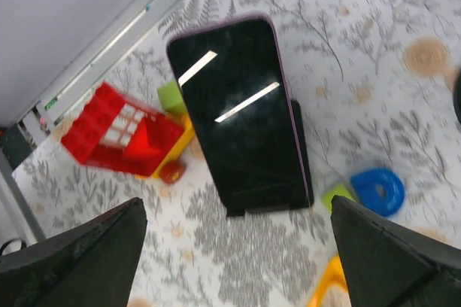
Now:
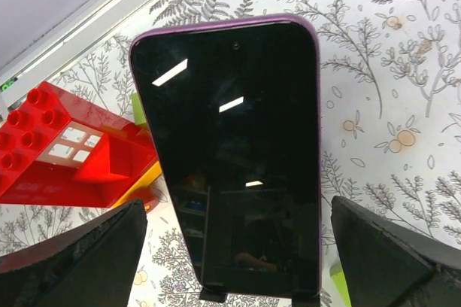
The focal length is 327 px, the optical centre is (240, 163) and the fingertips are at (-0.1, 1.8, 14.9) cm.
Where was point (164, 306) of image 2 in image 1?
[199, 250]
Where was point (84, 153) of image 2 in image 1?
[127, 137]
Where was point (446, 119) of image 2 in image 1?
[390, 74]
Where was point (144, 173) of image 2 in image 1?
[172, 148]
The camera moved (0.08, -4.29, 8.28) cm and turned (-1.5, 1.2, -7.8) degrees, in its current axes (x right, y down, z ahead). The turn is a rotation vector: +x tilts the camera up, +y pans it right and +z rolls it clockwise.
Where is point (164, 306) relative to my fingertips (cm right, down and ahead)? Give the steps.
Match in image 1: (199, 250)
Lens distortion: small
Without the rotation = (199, 250) rotated by (1.5, -1.2, 7.8) degrees = (181, 234)
Disparity in y = 234 - 306 = -72 px
Pixels from centre = 234 - 163 = 71 px
Depth = (focal length · move down - pixels from centre · move ahead) / disparity = (327 · (-4.29) - 71 · 8.28) / (-72) = (-1402.83 - 587.88) / (-72) = -1990.71 / (-72) = 27.6 cm
Right of the camera ≈ -6.5 cm
Down from the camera ≈ 12.2 cm
From the fingertips = (right, down, depth) - fingertips = (-6.5, 12.2, 27.6) - (-0.1, 1.8, 14.9) = (-6.4, 10.4, 12.7) cm
Between the fingers? no
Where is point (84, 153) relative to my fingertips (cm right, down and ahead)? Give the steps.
Match in image 1: (127, 137)
Lens distortion: small
Without the rotation = (127, 137) rotated by (1.5, -1.2, 7.8) degrees = (124, 112)
Disparity in y = 112 - 153 = -41 px
Pixels from centre = 112 - 163 = -51 px
Depth = (focal length · move down - pixels from centre · move ahead) / disparity = (327 · (-4.29) - (-51) · 8.28) / (-41) = (-1402.83 - (-422.28)) / (-41) = -980.55 / (-41) = 23.9 cm
Right of the camera = (x - centre x) · depth / focal length = (84 - 240) · 23.9 / 327 = -11.4 cm
Down from the camera = (y - centre y) · depth / focal length = (153 - 163) · 23.9 / 327 = -0.7 cm
From the fingertips = (right, down, depth) - fingertips = (-11.4, -0.7, 23.9) - (-0.1, 1.8, 14.9) = (-11.3, -2.5, 9.0) cm
Between the fingers? no
